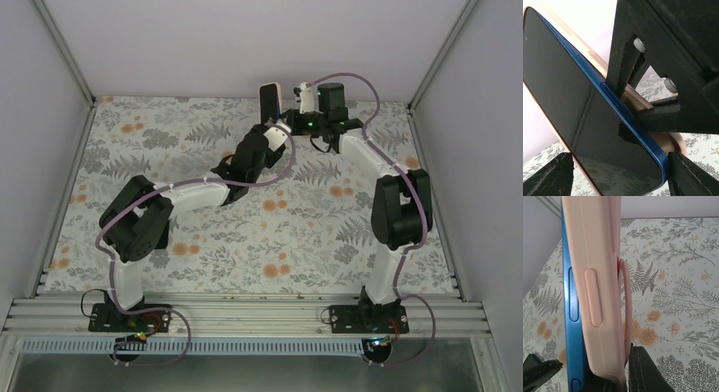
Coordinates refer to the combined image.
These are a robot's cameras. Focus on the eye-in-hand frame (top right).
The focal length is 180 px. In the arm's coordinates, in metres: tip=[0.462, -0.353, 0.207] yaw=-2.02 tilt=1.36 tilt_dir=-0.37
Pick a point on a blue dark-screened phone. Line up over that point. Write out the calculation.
Blue dark-screened phone: pixel (577, 114)
Where the gripper would land: (627, 171)
Offset right in the picture: about -0.025 m
Offset up in the picture: about 0.035 m
Picture right, in the arm's axes = (cos(yaw), sin(yaw)) = (cos(-2.02), sin(-2.02)) = (-0.434, -0.901)
Picture up, in the arm's axes = (-sin(yaw), cos(yaw)) = (0.901, -0.434)
Move = offset right * picture right + offset up * picture up = -0.025 * (-0.434, -0.901) + 0.035 * (0.901, -0.434) = (0.042, 0.007) m
New position = tip + move = (0.462, -0.353) + (0.042, 0.007) = (0.504, -0.346) m
Length of the move = sqrt(0.042^2 + 0.007^2) = 0.043 m
Lined up already (within 0.02 m)? 0.043 >= 0.02, so no
